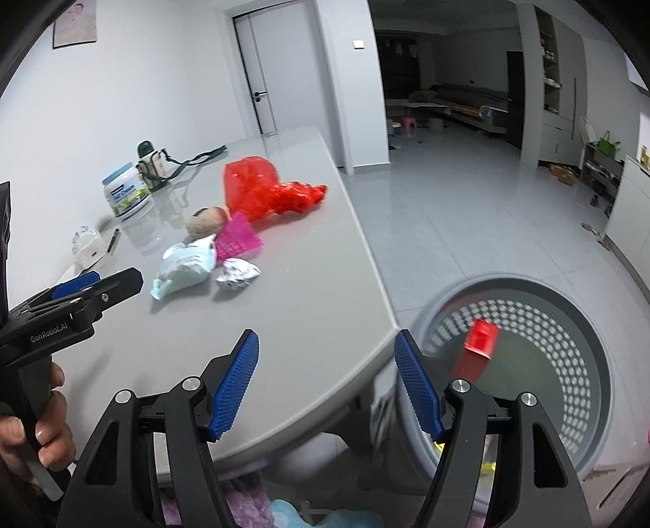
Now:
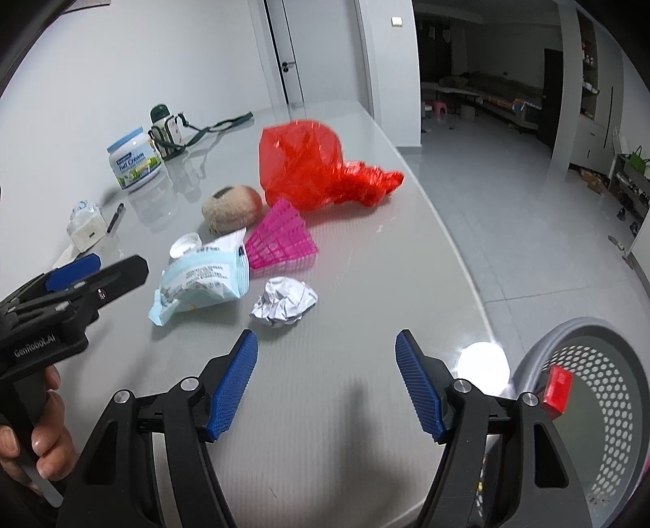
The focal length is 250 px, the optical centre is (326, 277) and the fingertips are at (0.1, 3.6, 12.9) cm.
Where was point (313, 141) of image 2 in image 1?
[255, 171]
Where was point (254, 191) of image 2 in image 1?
[222, 210]
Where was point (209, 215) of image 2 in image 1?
[191, 228]
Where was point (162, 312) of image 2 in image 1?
[159, 291]
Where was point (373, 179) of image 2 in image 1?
[303, 193]
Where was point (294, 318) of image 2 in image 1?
[243, 282]
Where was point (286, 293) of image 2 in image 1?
[238, 267]
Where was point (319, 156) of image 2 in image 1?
[261, 181]
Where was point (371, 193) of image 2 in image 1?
[301, 203]
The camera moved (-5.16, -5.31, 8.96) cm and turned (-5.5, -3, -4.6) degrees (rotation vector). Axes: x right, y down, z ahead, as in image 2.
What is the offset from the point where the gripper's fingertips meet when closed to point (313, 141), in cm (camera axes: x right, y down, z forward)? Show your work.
Same point in image 1: (255, 171)
Lens distortion: too large to triangulate
Depth by eye: about 18.5 cm
Right of the camera: about -1.0 cm
Down from the camera: about -11.3 cm
From the fingertips = (right, down, depth) - fingertips = (-1.0, -11.3, 18.5) - (0.1, 3.6, 12.9) = (-1.1, -14.9, 5.6) cm
Between the fingers? no
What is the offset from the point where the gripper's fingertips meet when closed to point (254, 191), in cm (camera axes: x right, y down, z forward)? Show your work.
Same point in image 1: (222, 210)
Lens distortion: too large to triangulate
Depth by eye: about 25.8 cm
Right of the camera: about -7.9 cm
Down from the camera: about -9.5 cm
From the fingertips = (right, down, depth) - fingertips = (-7.9, -9.5, 25.8) - (0.1, 3.6, 12.9) = (-8.0, -13.1, 12.9) cm
Between the fingers? no
